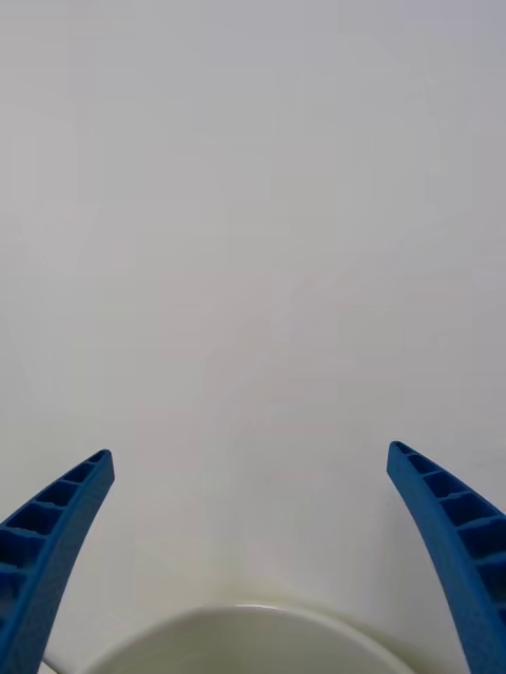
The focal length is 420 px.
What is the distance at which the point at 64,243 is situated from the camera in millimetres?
244

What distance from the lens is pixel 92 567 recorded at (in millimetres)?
254
